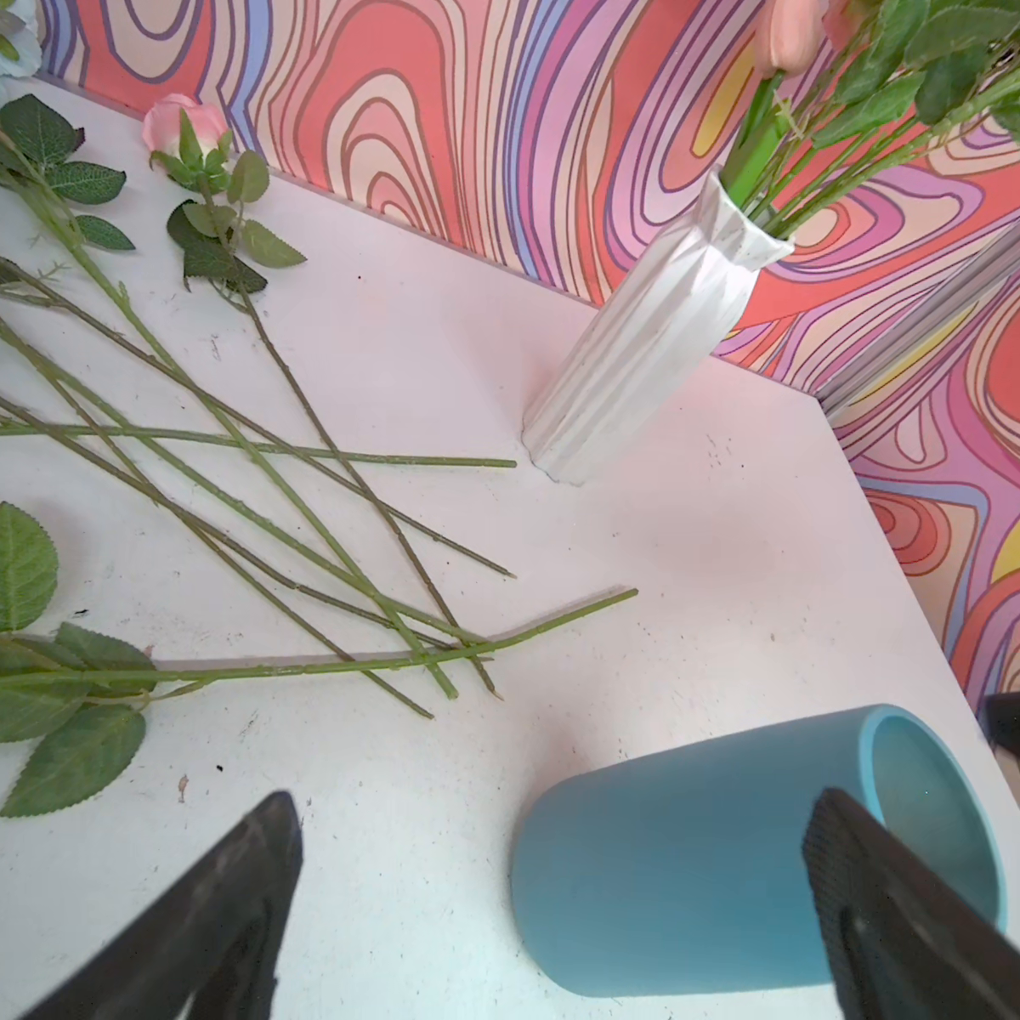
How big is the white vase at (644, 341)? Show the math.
Real size ~ 23.1 cm
Opposite edges: (540, 467), (747, 218)
Size in the image = sqrt((747 - 540)**2 + (467 - 218)**2) = 324 px
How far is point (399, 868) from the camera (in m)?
0.289
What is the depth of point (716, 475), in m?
0.632
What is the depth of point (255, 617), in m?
0.313
